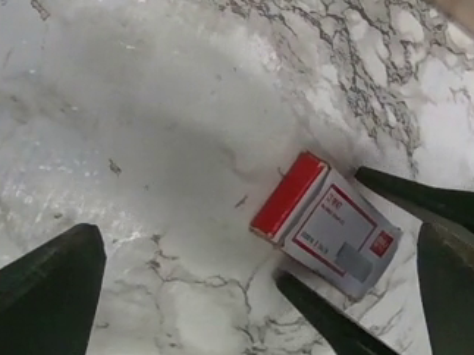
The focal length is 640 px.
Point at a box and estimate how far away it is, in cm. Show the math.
Pixel: (316, 219)
Endpoints: (304, 265), (357, 191)
Size in the image = sqrt((357 - 304)^2 + (265 - 191)^2) = 91 px
Real size ≈ 3.6 cm
Depth = focal length * real size / size in the image = 640 * 3.6 / 91 = 25.3 cm
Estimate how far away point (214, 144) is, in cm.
22.0
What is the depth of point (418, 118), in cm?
28.9
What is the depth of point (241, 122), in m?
0.224
